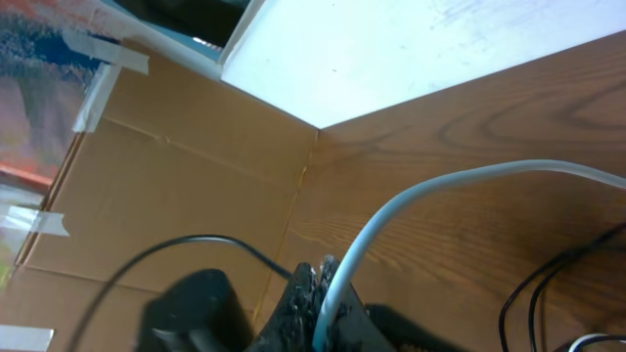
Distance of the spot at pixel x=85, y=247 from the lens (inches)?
about 30.3 in
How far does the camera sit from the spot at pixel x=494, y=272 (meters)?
about 0.406 m
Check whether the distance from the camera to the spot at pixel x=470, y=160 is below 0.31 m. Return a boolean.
false
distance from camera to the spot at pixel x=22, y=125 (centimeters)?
about 73.0 cm
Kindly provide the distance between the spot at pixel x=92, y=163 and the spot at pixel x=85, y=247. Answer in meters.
about 0.207 m
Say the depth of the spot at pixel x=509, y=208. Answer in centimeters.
about 42.0 cm
